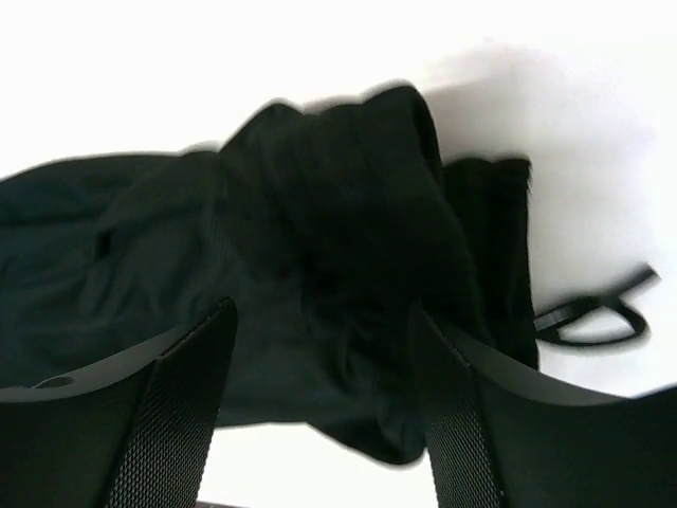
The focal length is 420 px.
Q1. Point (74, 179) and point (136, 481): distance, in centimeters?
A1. Approx. 20.5 centimeters

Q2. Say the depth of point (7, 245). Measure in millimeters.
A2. Approx. 253 millimeters

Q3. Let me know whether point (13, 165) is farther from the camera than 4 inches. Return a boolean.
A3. True

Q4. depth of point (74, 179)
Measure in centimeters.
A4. Approx. 22.9 centimeters

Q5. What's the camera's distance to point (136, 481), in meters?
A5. Approx. 0.078 meters

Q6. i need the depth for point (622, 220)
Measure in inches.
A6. Approx. 6.8 inches

